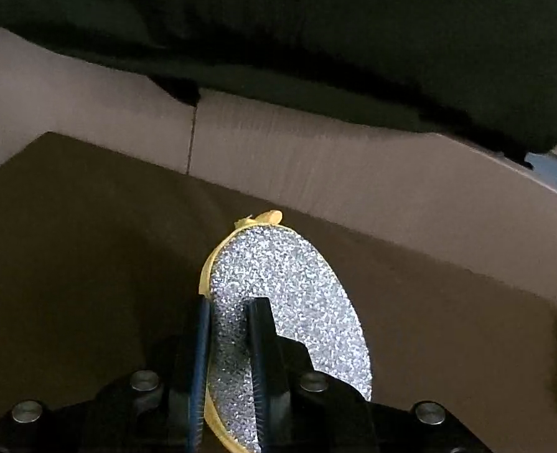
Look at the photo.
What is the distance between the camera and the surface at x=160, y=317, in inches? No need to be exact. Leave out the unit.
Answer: 9
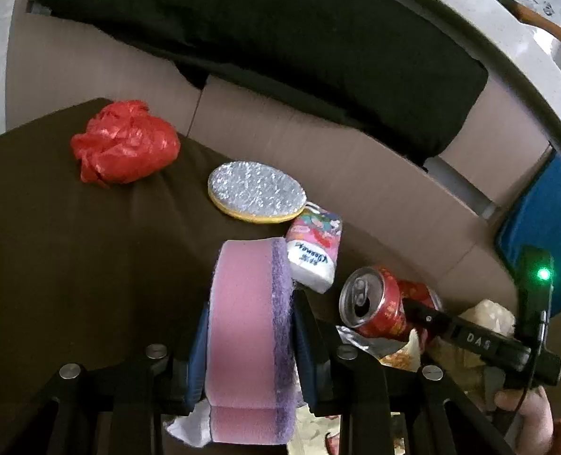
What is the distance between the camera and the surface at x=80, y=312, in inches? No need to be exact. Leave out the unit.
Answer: 6
